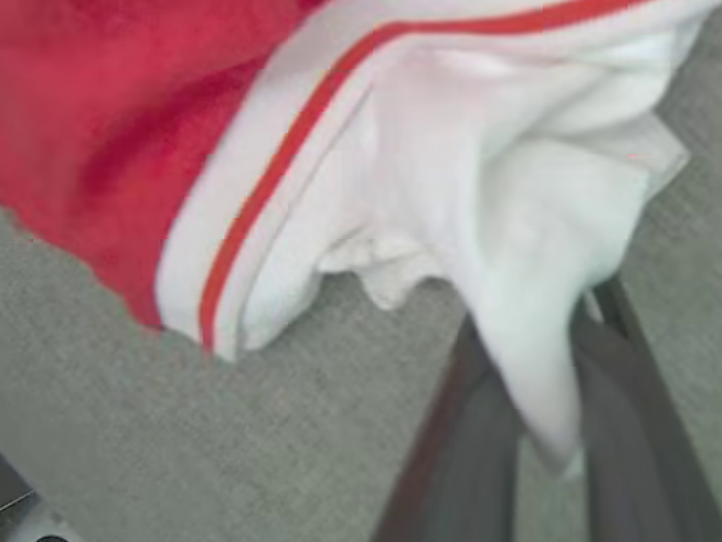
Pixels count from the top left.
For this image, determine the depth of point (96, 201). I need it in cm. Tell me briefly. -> Around 15.3cm.
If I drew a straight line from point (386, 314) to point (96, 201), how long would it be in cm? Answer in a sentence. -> I'd say 6.5cm.
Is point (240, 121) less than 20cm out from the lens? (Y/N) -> Y
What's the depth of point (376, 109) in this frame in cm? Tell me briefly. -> 12.8cm, roughly.
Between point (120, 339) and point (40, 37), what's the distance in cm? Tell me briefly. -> roughly 7.3cm
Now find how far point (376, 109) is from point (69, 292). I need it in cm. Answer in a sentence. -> It's about 9.7cm.
